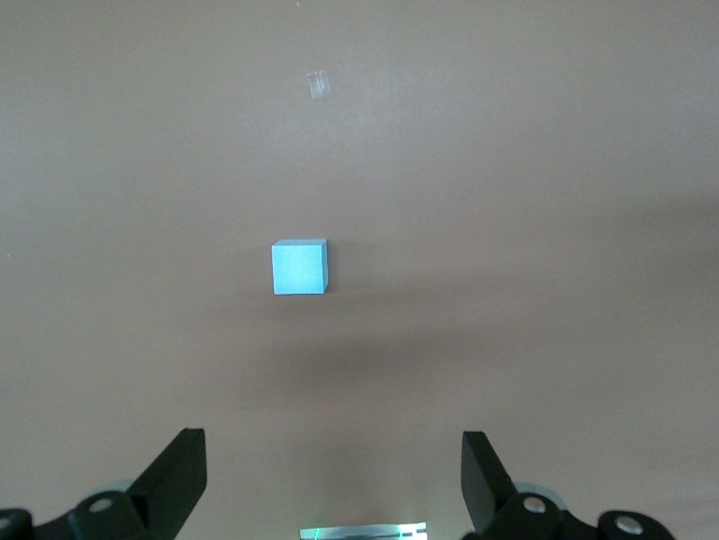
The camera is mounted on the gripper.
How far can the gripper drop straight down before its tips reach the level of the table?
16.5 inches
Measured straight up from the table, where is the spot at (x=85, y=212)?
0.0 inches
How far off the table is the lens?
22.3 inches
